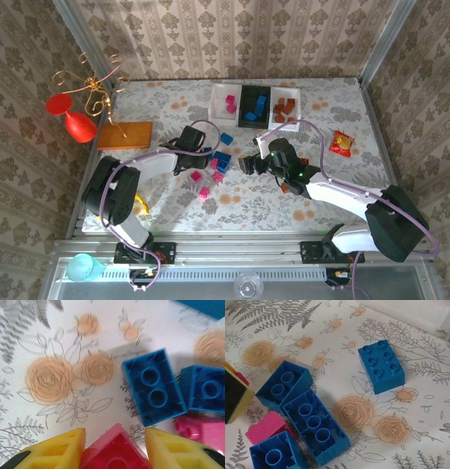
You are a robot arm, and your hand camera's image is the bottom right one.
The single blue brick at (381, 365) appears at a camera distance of 265 mm.
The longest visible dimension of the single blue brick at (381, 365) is 50 mm.
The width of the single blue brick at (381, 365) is 33 mm.
